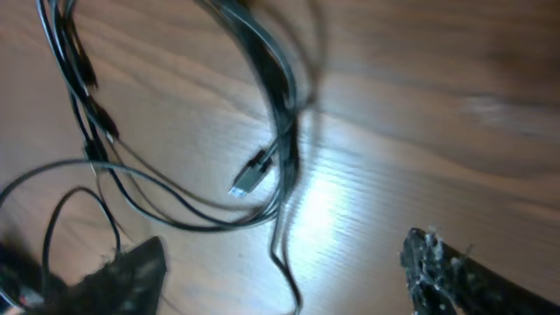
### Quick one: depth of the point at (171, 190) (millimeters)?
It's 258 mm away.

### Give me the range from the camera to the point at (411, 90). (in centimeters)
15.0 cm.

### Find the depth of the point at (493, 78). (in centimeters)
Roughly 13.4 cm from the viewpoint.

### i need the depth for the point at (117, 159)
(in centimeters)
27.2 cm.

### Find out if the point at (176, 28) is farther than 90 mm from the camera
Yep.

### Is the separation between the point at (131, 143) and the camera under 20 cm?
Nope.

